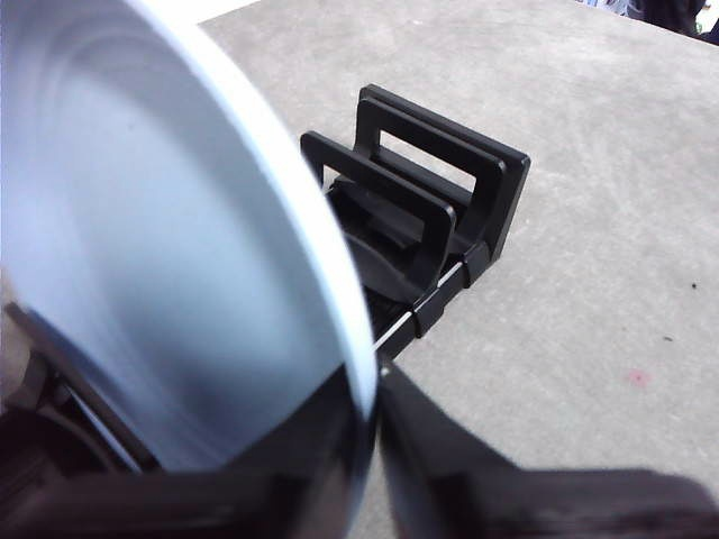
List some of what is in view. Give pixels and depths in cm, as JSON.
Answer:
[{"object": "blue plate", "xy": [170, 248], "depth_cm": 15.3}]

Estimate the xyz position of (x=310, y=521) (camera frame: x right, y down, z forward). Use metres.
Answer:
(-0.008, 0.035, 0.071)

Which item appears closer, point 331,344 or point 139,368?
point 331,344

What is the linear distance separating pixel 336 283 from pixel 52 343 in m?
0.162

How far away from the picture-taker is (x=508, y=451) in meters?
0.250

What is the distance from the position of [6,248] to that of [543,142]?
1.260 ft

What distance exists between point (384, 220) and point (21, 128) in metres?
0.198

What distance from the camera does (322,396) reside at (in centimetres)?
10.5

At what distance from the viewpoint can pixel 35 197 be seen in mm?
182

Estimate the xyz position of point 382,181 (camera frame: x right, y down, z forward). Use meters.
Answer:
(0.008, -0.049, 0.282)

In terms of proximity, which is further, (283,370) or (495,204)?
(495,204)

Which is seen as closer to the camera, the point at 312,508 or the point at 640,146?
the point at 312,508

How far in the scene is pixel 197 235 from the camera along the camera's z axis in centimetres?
14.5

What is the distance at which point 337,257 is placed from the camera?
100mm

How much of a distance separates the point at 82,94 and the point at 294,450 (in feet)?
0.413

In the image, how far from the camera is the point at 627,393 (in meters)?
0.274

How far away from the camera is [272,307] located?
0.138 m

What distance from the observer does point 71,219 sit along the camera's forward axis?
177 mm
